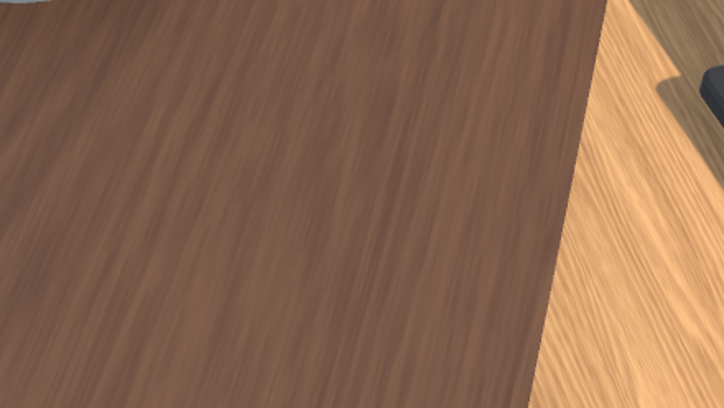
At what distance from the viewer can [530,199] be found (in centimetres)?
48.0

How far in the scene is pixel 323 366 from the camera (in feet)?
1.441

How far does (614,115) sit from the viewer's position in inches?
33.90

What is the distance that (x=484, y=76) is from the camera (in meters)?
0.508

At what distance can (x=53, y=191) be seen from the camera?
46.7 cm
